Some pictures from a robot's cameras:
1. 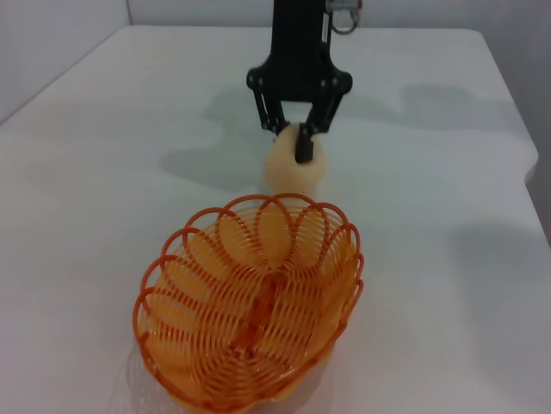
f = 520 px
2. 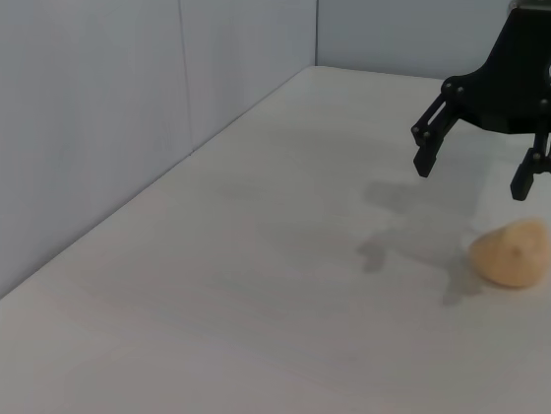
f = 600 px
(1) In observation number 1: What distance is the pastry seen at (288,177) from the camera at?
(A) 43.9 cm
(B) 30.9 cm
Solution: (A)
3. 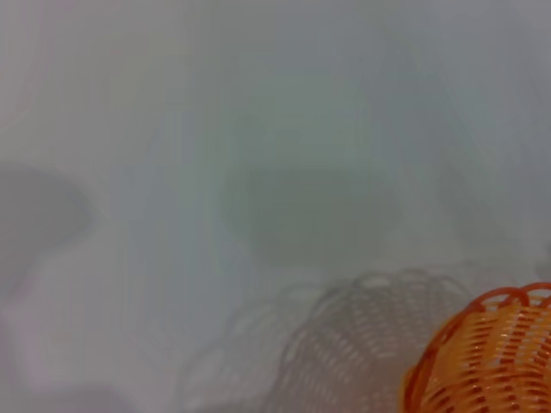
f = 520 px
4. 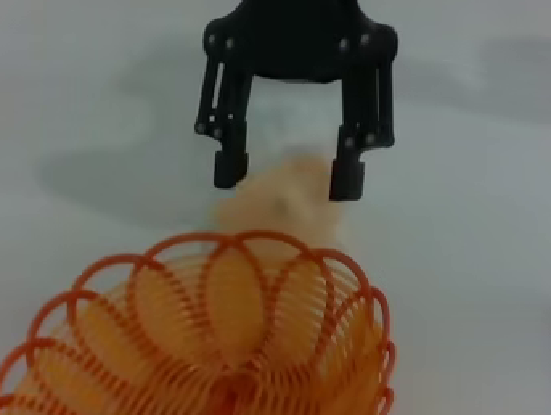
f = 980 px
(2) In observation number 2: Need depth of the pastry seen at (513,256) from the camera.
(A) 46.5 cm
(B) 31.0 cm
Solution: (A)
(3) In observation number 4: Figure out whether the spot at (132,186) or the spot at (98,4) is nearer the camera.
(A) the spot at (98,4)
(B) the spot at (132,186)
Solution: (B)
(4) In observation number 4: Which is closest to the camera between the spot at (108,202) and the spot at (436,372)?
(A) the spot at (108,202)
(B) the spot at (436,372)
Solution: (B)
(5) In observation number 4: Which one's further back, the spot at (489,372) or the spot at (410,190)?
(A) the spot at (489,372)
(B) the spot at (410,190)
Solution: (B)
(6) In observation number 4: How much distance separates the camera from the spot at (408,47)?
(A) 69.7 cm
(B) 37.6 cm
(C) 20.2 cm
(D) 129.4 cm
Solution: (A)
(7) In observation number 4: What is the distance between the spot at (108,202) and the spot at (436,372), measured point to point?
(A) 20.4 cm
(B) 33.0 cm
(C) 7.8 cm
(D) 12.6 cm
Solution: (A)
